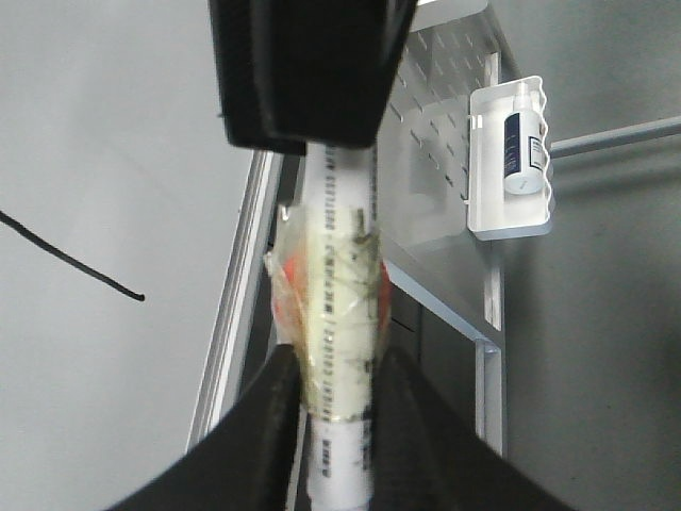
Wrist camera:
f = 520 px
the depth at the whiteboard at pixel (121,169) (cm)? Maybe 34.1 cm.
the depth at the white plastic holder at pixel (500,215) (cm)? Maybe 57.9 cm.
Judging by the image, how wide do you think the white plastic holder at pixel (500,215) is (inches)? Looks like 3.5 in.
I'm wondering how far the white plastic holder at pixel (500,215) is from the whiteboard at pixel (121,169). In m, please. It comes to 0.398 m.
